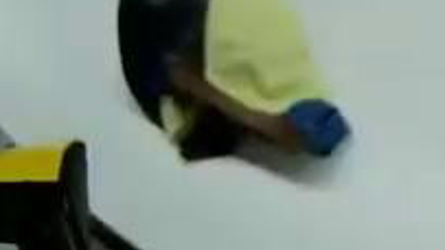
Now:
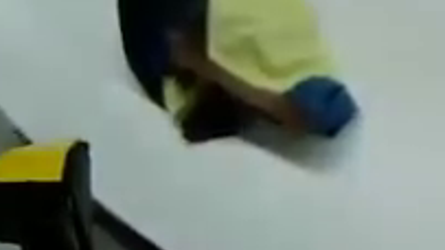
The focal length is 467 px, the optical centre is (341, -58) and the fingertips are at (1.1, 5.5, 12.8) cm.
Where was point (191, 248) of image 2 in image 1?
out of view
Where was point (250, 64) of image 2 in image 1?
[247, 87]
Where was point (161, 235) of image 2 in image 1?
out of view
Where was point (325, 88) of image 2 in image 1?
[319, 110]
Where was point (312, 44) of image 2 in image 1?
[307, 68]
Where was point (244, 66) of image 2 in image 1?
[240, 89]
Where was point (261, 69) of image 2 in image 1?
[257, 91]
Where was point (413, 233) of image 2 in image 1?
[406, 247]
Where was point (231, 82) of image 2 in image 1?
[228, 104]
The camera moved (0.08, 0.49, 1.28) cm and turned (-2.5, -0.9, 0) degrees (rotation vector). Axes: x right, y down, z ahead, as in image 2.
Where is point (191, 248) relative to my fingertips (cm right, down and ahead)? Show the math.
Same point in image 1: out of view, so can't triangulate
Depth by eye ≈ 26.2 cm
Right of the camera ≈ -10.4 cm
Down from the camera ≈ 21.3 cm
From the fingertips = (right, down, depth) − fingertips = (-10.4, 21.3, 26.2) − (1.1, 5.5, 12.8) = (-11.5, 15.8, 13.4) cm
If I closed now, would that point be between the fingertips? no
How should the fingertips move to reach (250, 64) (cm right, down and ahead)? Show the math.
Same point in image 1: (247, 87)
Lens distortion: small
With the camera's turn undone = (247, 87) rotated by (2.5, 0.9, 0) degrees = (256, 65)
Shift in x = 256 − 250 = 6 px, too small to triangulate
Depth by eye ≈ 36.4 cm
Right of the camera ≈ -7.3 cm
Down from the camera ≈ 9.9 cm
From the fingertips = (right, down, depth) − fingertips = (-7.3, 9.9, 36.4) − (1.1, 5.5, 12.8) = (-8.4, 4.4, 23.6) cm
If I closed now, would that point be between the fingertips? no
